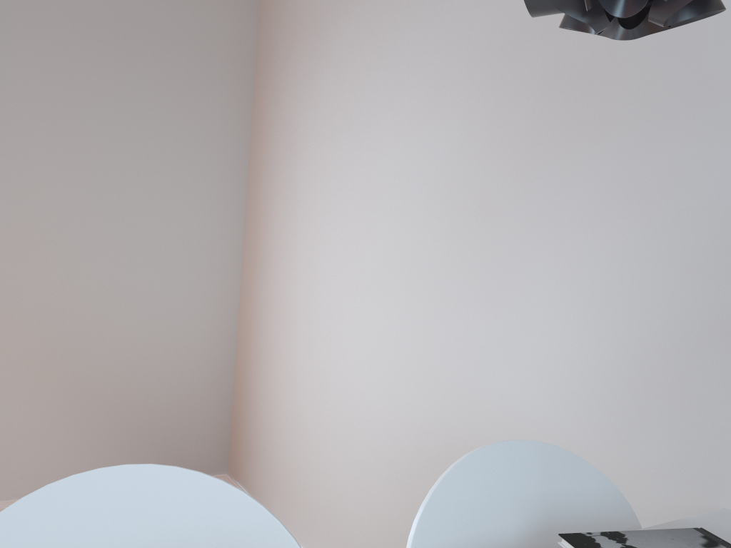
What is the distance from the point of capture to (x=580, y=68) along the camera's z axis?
131cm

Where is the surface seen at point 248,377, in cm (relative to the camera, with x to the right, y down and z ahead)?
(-43, 49, 279)

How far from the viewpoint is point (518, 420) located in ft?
4.62

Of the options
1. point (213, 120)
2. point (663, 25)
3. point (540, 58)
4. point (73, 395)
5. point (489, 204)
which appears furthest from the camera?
point (213, 120)

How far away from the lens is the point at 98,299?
2.62 m

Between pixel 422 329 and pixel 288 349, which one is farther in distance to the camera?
pixel 288 349

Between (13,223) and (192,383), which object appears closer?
(13,223)

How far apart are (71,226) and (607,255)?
2098mm

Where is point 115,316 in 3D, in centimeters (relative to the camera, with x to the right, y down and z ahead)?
(-97, 21, 266)

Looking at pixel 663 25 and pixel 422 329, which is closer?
pixel 663 25

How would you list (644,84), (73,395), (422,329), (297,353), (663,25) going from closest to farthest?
(663,25) < (644,84) < (422,329) < (297,353) < (73,395)

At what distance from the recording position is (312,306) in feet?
7.54

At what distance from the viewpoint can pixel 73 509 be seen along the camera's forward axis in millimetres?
703

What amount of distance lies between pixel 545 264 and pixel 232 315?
6.05 feet

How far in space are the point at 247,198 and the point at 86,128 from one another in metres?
0.73

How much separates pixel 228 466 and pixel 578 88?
7.63 feet

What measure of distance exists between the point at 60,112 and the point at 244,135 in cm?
77

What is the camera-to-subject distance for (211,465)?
2912mm

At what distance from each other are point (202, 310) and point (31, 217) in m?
0.80

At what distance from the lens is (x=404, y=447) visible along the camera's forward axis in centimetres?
177

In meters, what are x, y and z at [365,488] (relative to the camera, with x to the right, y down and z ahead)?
(0.06, 0.68, 1.93)

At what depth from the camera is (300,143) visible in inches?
96.3

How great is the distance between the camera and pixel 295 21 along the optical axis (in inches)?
100
